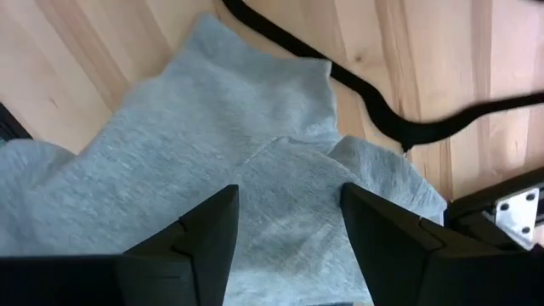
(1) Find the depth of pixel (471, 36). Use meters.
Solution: roughly 0.242 m
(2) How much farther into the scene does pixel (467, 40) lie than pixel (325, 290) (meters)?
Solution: roughly 0.122 m
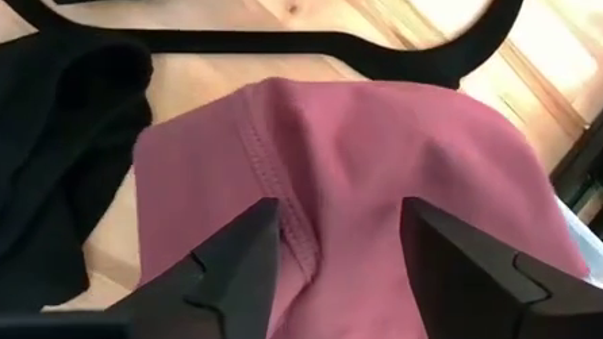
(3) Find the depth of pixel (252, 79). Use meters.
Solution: roughly 0.244 m
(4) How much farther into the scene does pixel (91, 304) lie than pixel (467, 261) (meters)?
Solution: roughly 0.184 m
